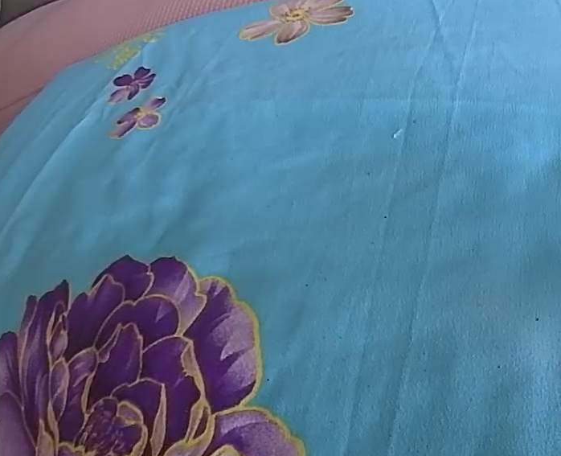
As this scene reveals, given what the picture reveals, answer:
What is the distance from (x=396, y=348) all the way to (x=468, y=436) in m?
0.04

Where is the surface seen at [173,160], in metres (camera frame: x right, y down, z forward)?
(-0.063, -0.040, 0.281)

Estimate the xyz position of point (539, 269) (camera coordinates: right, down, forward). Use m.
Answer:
(0.093, 0.013, 0.160)

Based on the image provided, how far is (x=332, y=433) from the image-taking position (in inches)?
5.68

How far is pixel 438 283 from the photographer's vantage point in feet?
0.56

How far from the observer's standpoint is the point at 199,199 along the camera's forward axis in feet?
0.81

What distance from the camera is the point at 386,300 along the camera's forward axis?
0.17 m

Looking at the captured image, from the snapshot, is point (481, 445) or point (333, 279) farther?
point (333, 279)

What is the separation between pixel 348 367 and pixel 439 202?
0.269ft

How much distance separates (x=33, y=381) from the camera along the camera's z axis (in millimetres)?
202

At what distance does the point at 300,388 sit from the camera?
0.16 metres

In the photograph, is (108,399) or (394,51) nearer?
(108,399)

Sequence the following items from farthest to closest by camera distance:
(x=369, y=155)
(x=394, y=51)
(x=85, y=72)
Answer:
(x=85, y=72), (x=394, y=51), (x=369, y=155)

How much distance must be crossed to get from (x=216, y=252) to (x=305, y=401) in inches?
3.38

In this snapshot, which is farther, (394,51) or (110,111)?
(110,111)

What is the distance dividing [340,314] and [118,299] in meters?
0.11

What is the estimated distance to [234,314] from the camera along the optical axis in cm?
18.9

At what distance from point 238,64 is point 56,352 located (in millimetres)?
223

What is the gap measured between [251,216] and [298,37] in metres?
0.18

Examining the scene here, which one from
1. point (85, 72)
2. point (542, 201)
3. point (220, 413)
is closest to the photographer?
point (220, 413)

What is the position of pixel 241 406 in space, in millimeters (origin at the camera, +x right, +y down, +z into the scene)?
(-15, 59, 161)

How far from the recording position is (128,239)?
0.25 m

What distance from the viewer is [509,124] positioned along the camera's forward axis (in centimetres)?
21.9
